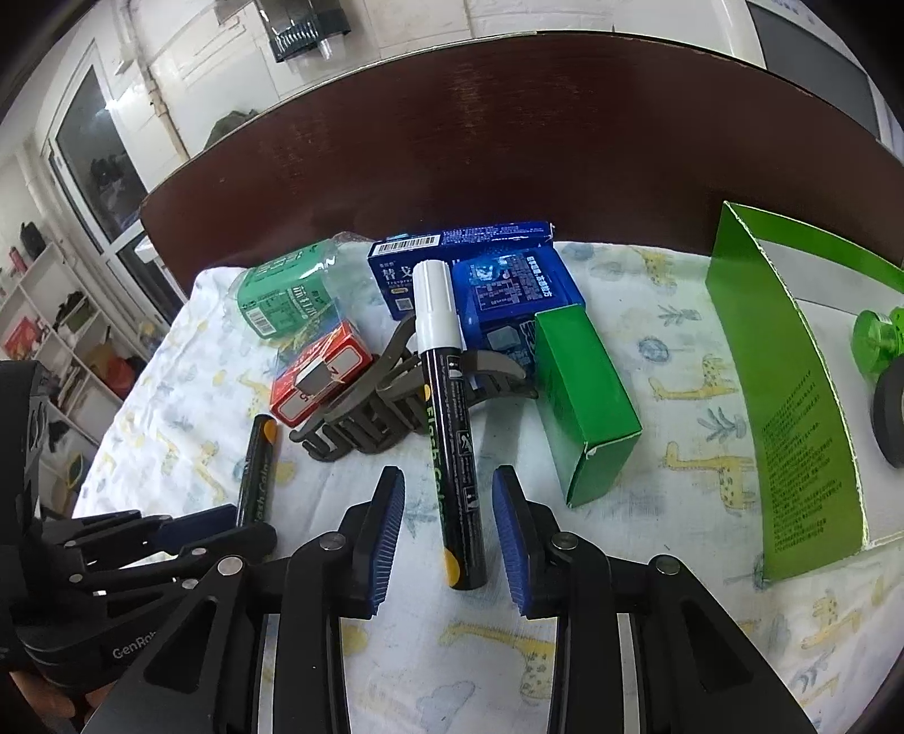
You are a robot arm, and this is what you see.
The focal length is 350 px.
To place the white cap located at [438, 327] at the small green box located at [588, 416], the robot would have to move it horizontally to the right in the image.
For the green package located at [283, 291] to get to the small green box located at [588, 416], it must be dragged across the image to the right.
the small green box located at [588, 416] is the destination; in depth from the camera, the green package goes closer
